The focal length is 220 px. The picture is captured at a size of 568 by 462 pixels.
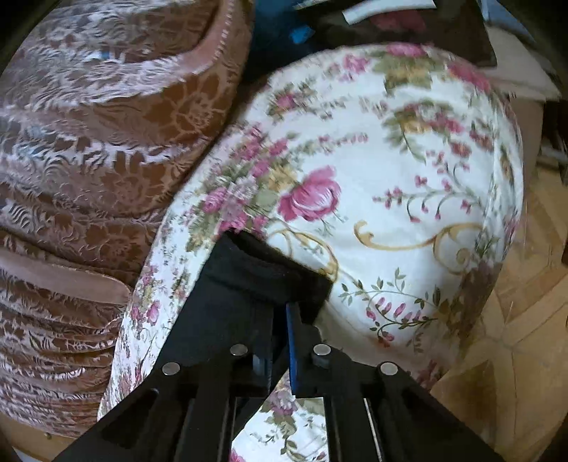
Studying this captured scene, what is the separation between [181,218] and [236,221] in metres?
0.212

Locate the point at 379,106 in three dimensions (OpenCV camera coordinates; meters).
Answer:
(0.099, -0.141, 0.167)

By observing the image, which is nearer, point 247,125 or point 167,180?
point 247,125

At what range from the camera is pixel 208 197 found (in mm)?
363

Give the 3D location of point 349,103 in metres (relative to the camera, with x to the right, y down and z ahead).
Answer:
(0.078, -0.162, 0.196)

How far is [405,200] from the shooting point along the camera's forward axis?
0.430 ft

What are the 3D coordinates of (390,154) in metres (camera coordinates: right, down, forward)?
(0.089, -0.075, 0.148)

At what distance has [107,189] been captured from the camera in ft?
1.324

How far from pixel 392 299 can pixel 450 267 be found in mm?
43

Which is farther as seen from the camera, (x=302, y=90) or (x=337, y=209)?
(x=302, y=90)

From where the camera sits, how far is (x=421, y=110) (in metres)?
0.134

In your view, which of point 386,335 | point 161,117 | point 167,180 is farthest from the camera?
point 167,180

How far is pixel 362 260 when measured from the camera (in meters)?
0.138

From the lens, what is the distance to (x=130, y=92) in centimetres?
24.7

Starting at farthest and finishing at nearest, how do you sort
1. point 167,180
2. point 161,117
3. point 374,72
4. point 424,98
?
point 167,180 → point 161,117 → point 374,72 → point 424,98

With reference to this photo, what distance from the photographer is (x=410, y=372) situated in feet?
0.314

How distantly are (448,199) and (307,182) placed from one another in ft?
0.424

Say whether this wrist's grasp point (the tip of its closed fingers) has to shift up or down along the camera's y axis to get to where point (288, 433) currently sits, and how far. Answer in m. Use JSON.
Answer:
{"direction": "down", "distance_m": 0.092}

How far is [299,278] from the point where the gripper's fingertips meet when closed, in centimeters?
3.1

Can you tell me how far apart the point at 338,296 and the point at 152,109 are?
44.1 centimetres

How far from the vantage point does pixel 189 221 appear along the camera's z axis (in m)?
0.386

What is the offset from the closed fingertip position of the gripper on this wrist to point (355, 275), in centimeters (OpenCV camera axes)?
(4.9, -1.8, 0.9)

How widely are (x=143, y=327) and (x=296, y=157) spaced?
0.440m

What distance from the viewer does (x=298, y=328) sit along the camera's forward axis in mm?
93

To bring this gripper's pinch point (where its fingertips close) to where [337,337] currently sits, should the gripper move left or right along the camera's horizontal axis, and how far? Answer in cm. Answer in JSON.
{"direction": "right", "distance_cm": 3.6}

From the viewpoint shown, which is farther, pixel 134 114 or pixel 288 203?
pixel 134 114

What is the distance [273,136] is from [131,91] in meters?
0.291
